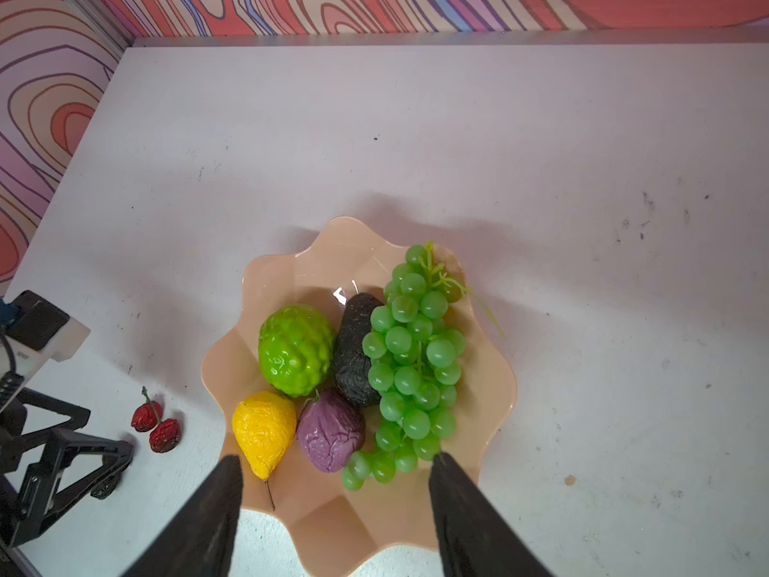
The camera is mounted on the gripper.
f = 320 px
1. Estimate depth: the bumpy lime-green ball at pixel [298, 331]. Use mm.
Seen from the camera, the bumpy lime-green ball at pixel [298, 331] lies at a depth of 263mm.
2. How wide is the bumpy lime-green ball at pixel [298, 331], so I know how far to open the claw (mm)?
From the image, the width of the bumpy lime-green ball at pixel [298, 331] is estimated at 62mm.
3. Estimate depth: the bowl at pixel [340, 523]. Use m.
Relative to the camera, the bowl at pixel [340, 523] sits at a depth of 0.245m.
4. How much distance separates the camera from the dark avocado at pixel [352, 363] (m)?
The dark avocado at pixel [352, 363] sits 0.258m from the camera.
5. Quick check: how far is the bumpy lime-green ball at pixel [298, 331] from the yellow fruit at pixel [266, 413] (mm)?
Between the bumpy lime-green ball at pixel [298, 331] and the yellow fruit at pixel [266, 413], the distance is 65mm.
